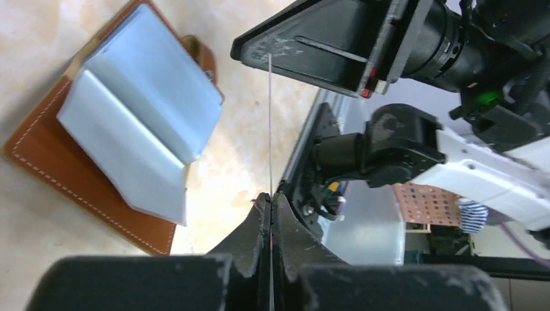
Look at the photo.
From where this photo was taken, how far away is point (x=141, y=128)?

approx. 206 millimeters

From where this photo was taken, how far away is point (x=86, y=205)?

approx. 170 millimeters

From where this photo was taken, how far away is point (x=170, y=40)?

approx. 229 millimeters

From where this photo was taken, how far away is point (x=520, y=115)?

approx. 257 millimeters

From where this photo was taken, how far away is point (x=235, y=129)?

approx. 307 millimeters

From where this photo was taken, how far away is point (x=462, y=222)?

approx. 791 millimeters

